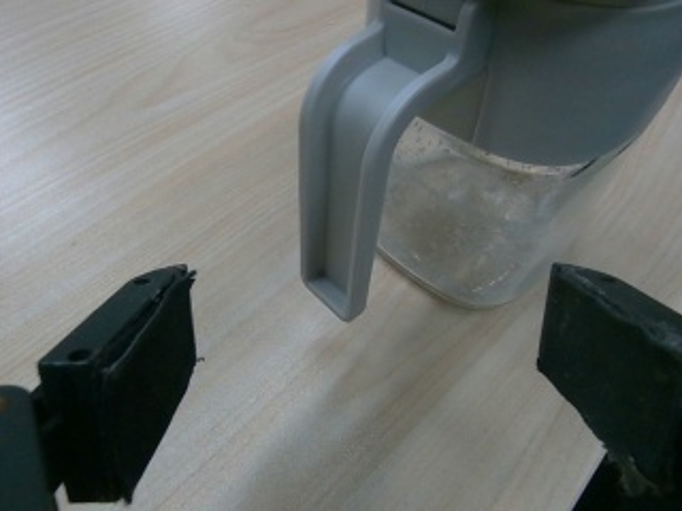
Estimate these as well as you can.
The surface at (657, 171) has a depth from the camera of 20.7 cm.
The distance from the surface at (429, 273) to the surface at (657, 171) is 12.1 cm.
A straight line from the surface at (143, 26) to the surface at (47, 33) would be 5.5 cm long.
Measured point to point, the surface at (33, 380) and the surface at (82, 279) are 3.9 cm apart.
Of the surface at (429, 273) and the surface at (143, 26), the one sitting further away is the surface at (143, 26).
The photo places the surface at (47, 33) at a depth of 26.5 cm.
